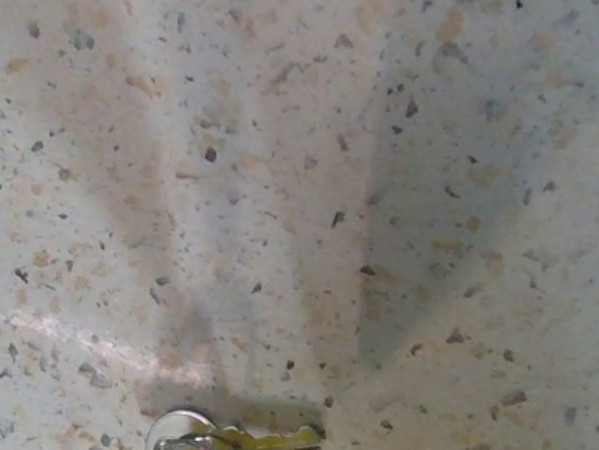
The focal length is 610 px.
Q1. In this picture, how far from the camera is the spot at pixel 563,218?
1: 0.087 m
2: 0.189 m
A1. 1

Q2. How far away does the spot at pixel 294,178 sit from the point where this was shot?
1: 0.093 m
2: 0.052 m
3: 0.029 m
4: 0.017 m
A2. 1

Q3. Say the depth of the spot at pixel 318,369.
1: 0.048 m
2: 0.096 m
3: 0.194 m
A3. 2

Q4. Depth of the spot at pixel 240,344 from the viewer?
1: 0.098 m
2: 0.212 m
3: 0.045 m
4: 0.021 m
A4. 1

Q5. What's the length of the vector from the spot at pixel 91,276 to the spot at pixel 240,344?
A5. 0.028 m

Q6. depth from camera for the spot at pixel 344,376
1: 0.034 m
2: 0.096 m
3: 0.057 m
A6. 2

